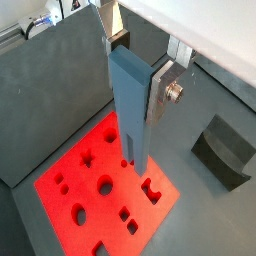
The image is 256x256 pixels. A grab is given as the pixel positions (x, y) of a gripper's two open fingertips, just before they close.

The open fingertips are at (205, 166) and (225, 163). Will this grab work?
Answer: Yes

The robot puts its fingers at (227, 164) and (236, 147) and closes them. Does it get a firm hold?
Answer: No

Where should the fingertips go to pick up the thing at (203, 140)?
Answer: [[217, 179], [228, 161]]

